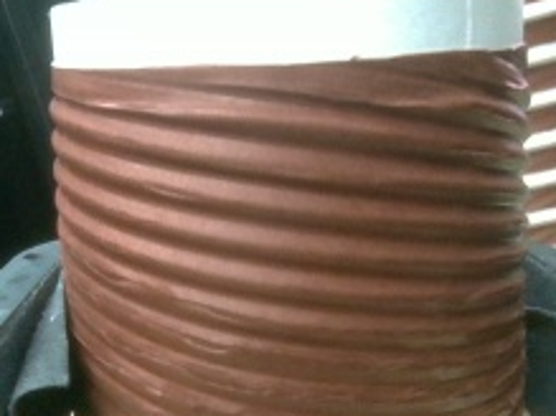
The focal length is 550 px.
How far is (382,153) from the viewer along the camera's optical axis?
59mm

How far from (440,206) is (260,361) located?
1.04 inches

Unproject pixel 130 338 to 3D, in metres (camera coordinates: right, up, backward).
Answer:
(-0.018, -0.016, -0.064)

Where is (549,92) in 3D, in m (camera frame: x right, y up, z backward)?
(0.095, 0.040, -0.203)

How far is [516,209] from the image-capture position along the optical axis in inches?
2.80

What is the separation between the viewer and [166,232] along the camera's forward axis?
0.197 ft

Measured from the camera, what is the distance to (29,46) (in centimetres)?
146.3

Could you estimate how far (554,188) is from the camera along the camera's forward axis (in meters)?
0.21

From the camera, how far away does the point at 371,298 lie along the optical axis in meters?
0.06

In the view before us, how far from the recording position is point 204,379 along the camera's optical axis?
6.1 cm

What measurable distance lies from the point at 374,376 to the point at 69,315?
42 millimetres

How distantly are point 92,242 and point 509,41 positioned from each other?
54 millimetres

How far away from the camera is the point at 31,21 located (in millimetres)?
1475

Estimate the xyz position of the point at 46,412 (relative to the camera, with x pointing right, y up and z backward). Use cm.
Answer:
(-2.9, -2.6, -6.7)

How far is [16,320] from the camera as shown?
70 millimetres

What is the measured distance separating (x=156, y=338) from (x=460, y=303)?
0.04 metres

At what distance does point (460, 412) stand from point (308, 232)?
0.101 ft

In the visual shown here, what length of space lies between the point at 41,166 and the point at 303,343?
1.62 m
